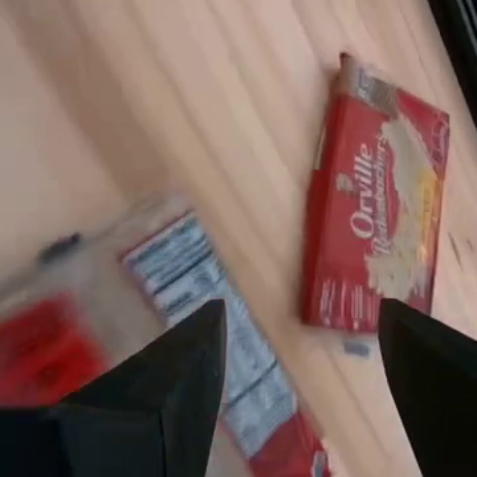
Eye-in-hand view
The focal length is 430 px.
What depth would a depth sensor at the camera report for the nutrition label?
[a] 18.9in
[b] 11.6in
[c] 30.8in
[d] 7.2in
[d]
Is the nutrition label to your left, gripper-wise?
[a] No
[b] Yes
[b]
